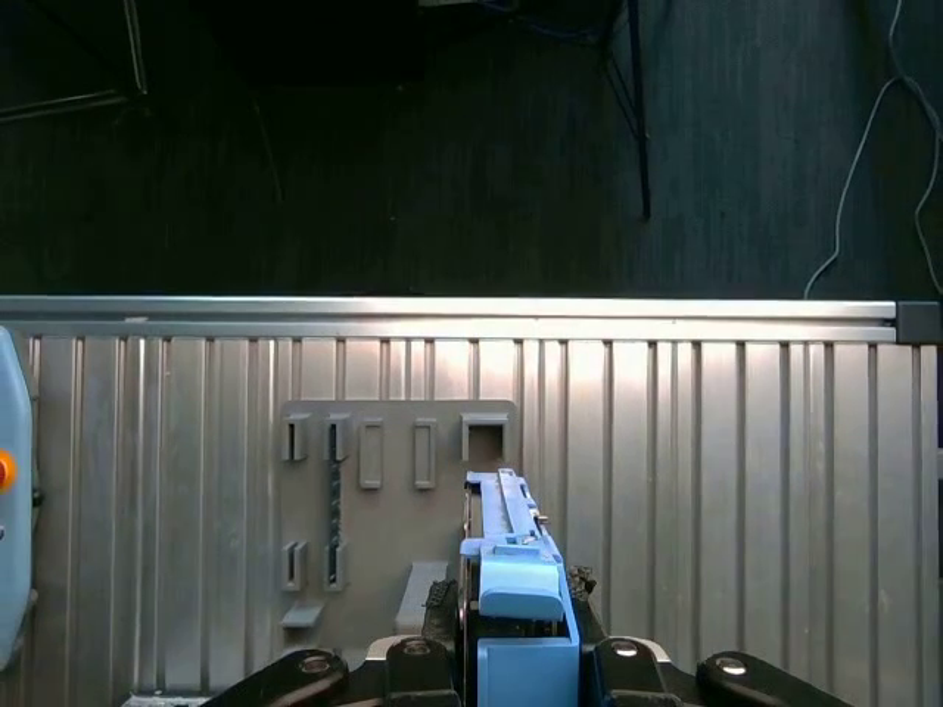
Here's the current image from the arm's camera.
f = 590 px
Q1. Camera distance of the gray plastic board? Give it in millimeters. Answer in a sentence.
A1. Its depth is about 506 mm.

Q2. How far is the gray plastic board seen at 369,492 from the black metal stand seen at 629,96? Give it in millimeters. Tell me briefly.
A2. Looks like 1164 mm.

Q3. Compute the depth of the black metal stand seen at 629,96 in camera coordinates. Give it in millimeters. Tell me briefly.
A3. 1312 mm, roughly.

